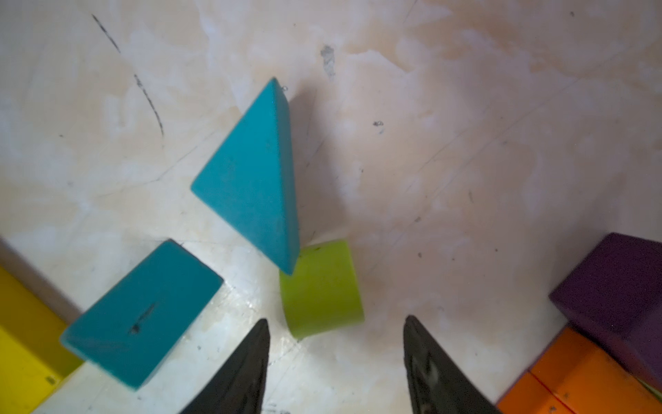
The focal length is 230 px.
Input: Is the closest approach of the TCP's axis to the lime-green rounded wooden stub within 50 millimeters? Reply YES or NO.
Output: YES
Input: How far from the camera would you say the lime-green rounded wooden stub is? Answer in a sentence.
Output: It's roughly 89 millimeters from the lens.
